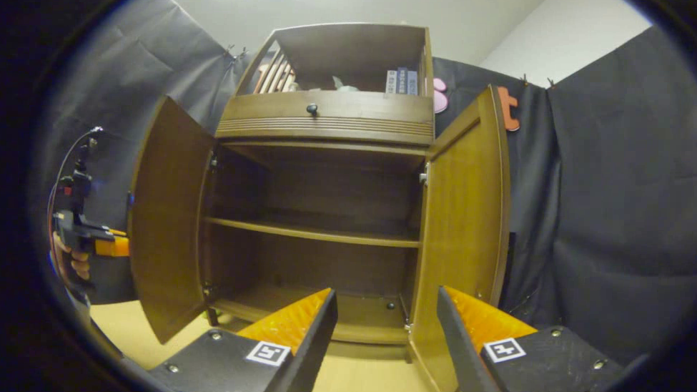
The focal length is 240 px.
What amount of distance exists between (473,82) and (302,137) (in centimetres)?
92.5

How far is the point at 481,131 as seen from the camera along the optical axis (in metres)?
0.227

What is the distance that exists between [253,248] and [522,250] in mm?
1055

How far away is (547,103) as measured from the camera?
0.767m

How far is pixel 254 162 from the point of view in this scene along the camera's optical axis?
714 mm

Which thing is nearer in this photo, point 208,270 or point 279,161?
point 208,270

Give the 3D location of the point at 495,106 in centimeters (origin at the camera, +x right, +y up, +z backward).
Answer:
(15.2, 11.1, -19.1)

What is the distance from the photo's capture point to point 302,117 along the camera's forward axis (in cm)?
49.0

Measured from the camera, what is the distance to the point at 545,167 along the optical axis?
2.381 ft

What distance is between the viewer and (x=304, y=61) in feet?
2.606

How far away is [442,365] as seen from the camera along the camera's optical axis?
0.759 ft

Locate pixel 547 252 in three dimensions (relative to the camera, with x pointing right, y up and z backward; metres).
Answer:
(0.839, -0.282, -0.683)

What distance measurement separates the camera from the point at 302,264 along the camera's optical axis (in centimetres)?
81.6

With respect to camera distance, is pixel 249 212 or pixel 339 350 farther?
pixel 249 212

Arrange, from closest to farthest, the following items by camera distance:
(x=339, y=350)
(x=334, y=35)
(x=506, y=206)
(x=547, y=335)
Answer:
(x=547, y=335) → (x=506, y=206) → (x=339, y=350) → (x=334, y=35)

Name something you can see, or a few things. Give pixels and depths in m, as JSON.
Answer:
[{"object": "shoe cabinet", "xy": [327, 148], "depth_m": 0.497}]

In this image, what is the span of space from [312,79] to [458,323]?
1.073 meters

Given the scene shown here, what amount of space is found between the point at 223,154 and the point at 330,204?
1.376 ft
